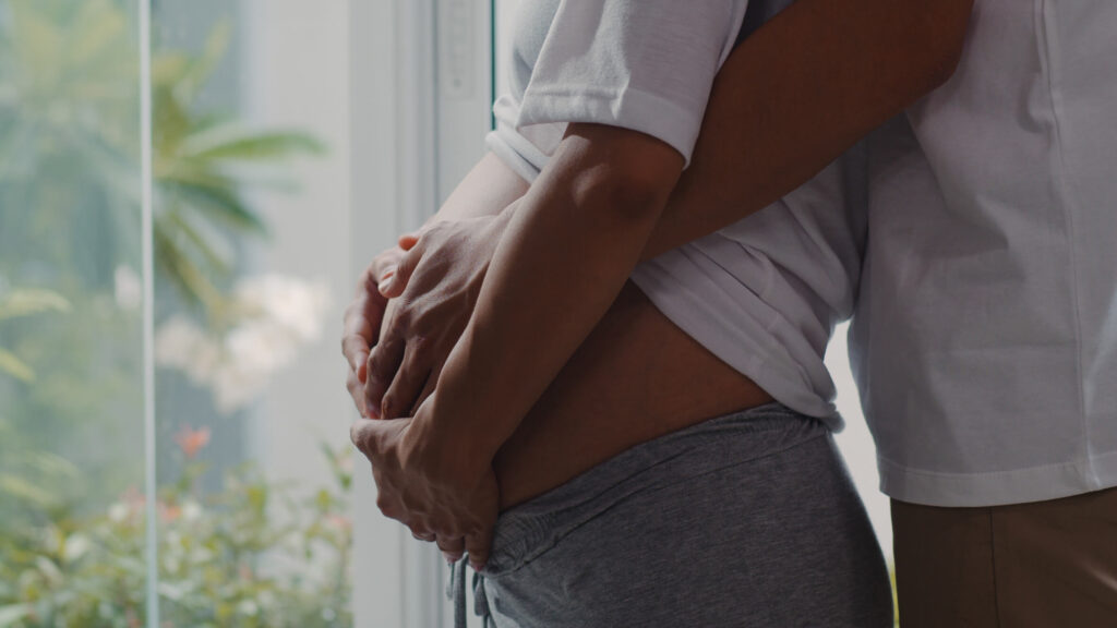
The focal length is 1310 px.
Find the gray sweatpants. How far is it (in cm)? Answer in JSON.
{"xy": [694, 538], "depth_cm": 91.0}
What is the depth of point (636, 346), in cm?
93.0
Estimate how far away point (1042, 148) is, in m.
0.828
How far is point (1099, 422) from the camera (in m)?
0.825
